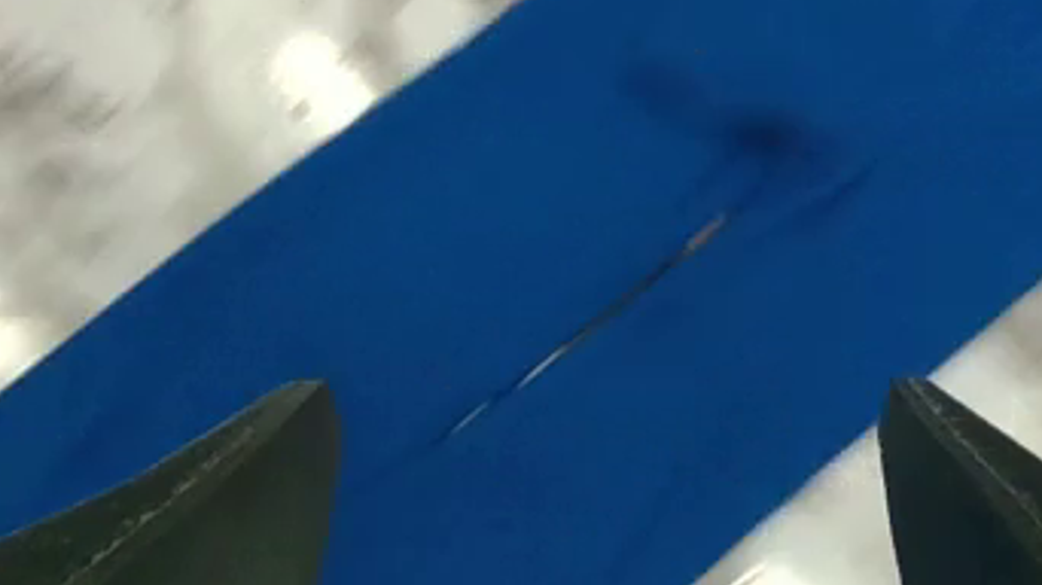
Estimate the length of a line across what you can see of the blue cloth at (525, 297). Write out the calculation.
Real size ~ 21.9 cm
Opposite edges: (373, 112), (728, 543)
Size in pixels = sqrt((728 - 373)**2 + (543 - 112)**2) = 558 px
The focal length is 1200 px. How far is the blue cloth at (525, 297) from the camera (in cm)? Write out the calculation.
Distance = focal length * real size / size in pixels = 1200 * 21.9 / 558 = 47.1 cm
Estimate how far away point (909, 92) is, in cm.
49.6
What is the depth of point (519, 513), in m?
0.447
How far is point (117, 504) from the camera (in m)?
0.104
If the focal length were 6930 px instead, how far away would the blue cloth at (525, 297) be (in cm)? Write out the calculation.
Distance = focal length * real size / size in pixels = 6930 * 21.9 / 558 = 272.0 cm
